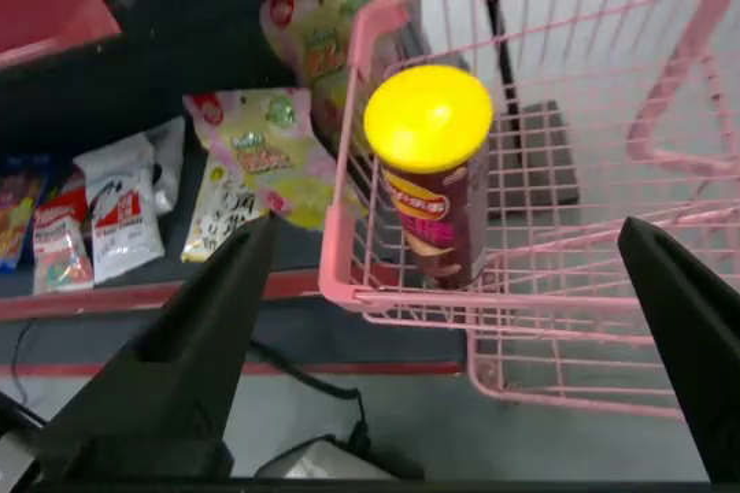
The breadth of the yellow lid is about 2.7 inches.
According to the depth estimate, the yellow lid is 9.8 inches from the camera.
